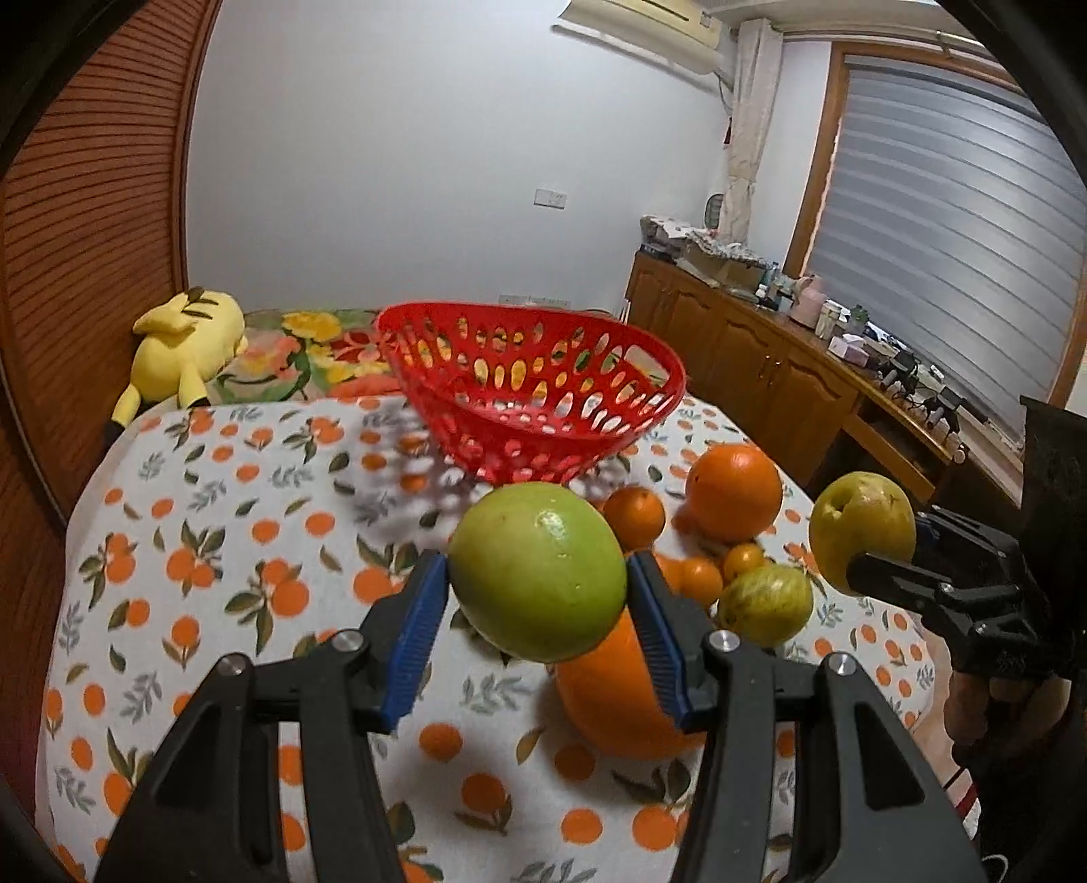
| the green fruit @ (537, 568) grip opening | 5 cm |
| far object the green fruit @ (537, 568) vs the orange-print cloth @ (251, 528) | the orange-print cloth |
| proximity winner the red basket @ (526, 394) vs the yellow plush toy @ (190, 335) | the red basket |
